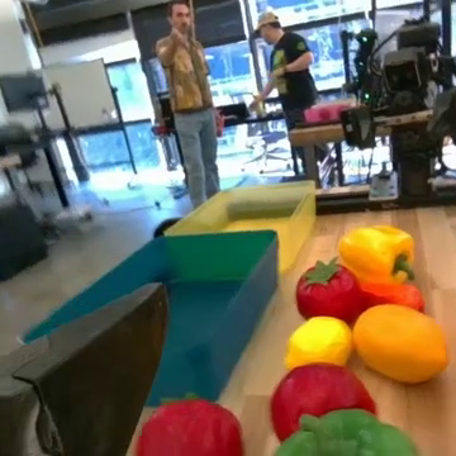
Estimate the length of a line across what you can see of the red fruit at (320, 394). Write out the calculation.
Physical size ≈ 6.1 cm
Endpoints: (272, 409), (361, 383)
Size in pixels = √((361 - 272)² + (409 - 383)²) = 93 px
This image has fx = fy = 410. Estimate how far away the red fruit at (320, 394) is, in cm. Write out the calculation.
Depth = focal length × physical size / size in pixels = 410 × 6.1 / 93 = 26.9 cm
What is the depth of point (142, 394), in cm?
9.2
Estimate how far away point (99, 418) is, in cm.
7.5
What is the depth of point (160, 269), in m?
0.579
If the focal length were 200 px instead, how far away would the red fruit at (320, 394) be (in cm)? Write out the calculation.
Depth = focal length × physical size / size in pixels = 200 × 6.1 / 93 = 13.1 cm
